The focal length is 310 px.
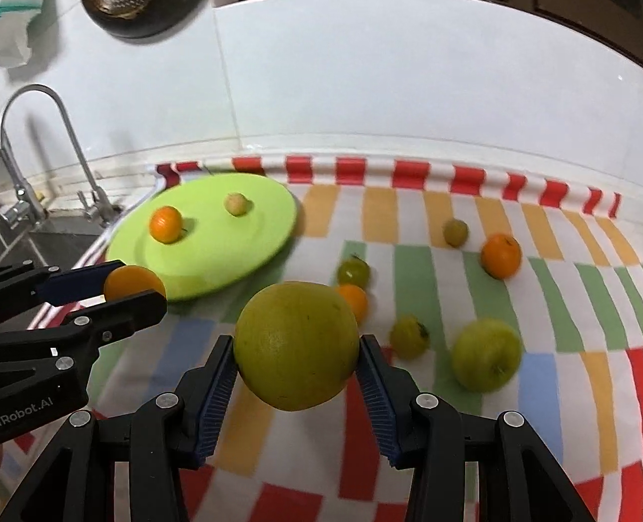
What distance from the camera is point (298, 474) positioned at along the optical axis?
0.151 meters

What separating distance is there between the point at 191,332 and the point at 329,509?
0.559 ft

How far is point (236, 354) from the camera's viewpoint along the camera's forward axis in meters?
0.109

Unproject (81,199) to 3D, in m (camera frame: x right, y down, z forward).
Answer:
(-0.348, -0.090, 0.343)

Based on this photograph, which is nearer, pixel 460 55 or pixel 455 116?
pixel 460 55

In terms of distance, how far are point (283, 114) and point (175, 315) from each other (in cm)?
27.2

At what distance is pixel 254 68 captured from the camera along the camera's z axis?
317 mm

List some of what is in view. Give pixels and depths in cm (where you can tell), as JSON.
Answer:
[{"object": "green apple", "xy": [485, 354], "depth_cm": 16.0}, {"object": "striped cloth", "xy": [592, 366]}]

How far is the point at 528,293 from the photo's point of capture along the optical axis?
0.782ft

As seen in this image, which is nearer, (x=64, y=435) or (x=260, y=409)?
(x=64, y=435)

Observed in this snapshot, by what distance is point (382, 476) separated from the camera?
0.481 feet

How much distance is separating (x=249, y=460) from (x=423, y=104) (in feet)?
1.262

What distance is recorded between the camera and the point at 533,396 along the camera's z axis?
168mm

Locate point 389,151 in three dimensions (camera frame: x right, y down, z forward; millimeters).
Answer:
(87, -136, 362)

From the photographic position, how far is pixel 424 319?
0.755ft

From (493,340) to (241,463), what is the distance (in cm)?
17.0

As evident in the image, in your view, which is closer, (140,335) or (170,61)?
(140,335)

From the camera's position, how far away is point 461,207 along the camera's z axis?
338 mm
